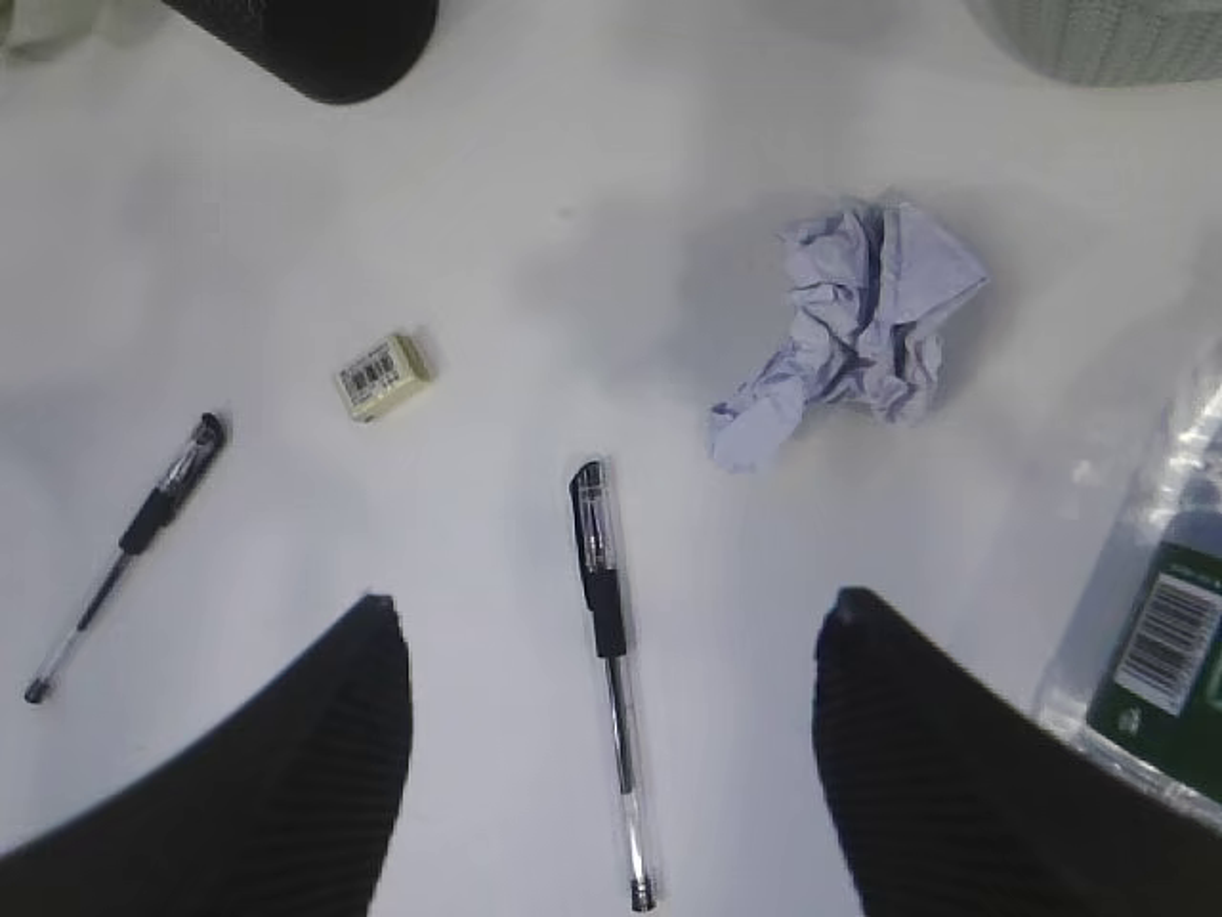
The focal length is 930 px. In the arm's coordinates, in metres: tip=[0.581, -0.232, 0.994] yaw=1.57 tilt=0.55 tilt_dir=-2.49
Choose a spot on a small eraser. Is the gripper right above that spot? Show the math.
Small eraser: at (388, 373)
Going straight down, the gripper lands at: (808, 498)
Error right in the picture ≈ -0.158 m
Error up in the picture ≈ 0.045 m
Picture right, in the arm's axes = (cos(yaw), sin(yaw)) = (cos(1.57), sin(1.57)) = (0.001, 1.000)
Picture up, in the arm's axes = (-sin(yaw), cos(yaw)) = (-1.000, 0.001)
Move = error right × picture right + error up × picture up = -0.158 × (0.001, 1.000) + 0.045 × (-1.000, 0.001) = (-0.045, -0.158) m
Target = tip + move = (0.581, -0.232) + (-0.045, -0.158) = (0.536, -0.390) m
Length of the move = √((-0.045)² + (-0.158)²) = 0.164 m
Lined up (within 0.02 m)? 0.164 ≥ 0.02, so no
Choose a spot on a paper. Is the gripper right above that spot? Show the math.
Paper: at (881, 276)
Going straight down, the gripper lands at: (808, 498)
Error right in the picture ≈ 0.025 m
Error up in the picture ≈ 0.069 m
Picture right, in the arm's axes = (cos(yaw), sin(yaw)) = (cos(1.57), sin(1.57)) = (0.001, 1.000)
Picture up, in the arm's axes = (-sin(yaw), cos(yaw)) = (-1.000, 0.001)
Move = error right × picture right + error up × picture up = 0.025 × (0.001, 1.000) + 0.069 × (-1.000, 0.001) = (-0.069, 0.025) m
Target = tip + move = (0.581, -0.232) + (-0.069, 0.025) = (0.512, -0.207) m
Length of the move = √((-0.069)² + 0.025²) = 0.073 m
Lined up (within 0.02 m)? 0.073 ≥ 0.02, so no
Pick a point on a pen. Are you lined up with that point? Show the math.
Pen: at (176, 486)
Going straight down, the gripper lands at: (808, 498)
Error right in the picture ≈ -0.259 m
Error up in the picture ≈ 0.001 m
Picture right, in the arm's axes = (cos(yaw), sin(yaw)) = (cos(1.57), sin(1.57)) = (0.001, 1.000)
Picture up, in the arm's axes = (-sin(yaw), cos(yaw)) = (-1.000, 0.001)
Move = error right × picture right + error up × picture up = -0.259 × (0.001, 1.000) + 0.001 × (-1.000, 0.001) = (-0.001, -0.259) m
Target = tip + move = (0.581, -0.232) + (-0.001, -0.259) = (0.580, -0.491) m
Length of the move = √((-0.001)² + (-0.259)²) = 0.259 m
Lined up (within 0.02 m)? 0.259 ≥ 0.02, so no
